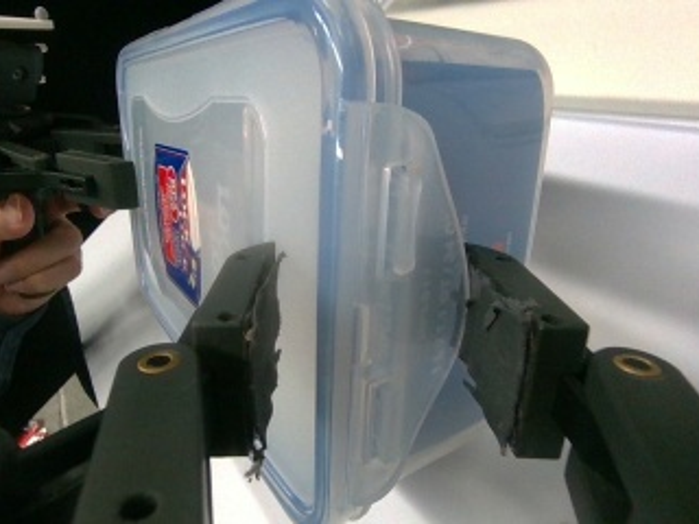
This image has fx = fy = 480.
Between the box at (237,204) and pixel (588,254), which is further from where the shot was taken?
A: the box at (237,204)
B: pixel (588,254)

B

Less than 0.06 m between the lens and pixel (499,269)?
A: No
B: Yes

A

Which is nearer to the camera, would you say: pixel (258,79) or pixel (169,385)?
A: pixel (169,385)
B: pixel (258,79)

A

camera to pixel (359,339) distance pls
A: 0.034 m
B: 0.148 m
C: 0.090 m
D: 0.055 m

C

Calculate the distance from the box at (237,204) to pixel (628,341).
A: 0.137 m
B: 0.206 m

A

Pixel (628,341) and pixel (595,169): which is further from the camera?
A: pixel (595,169)
B: pixel (628,341)

A

How far is pixel (499,269) located from pixel (588,254)?
A: 0.073 m
B: 0.113 m

B

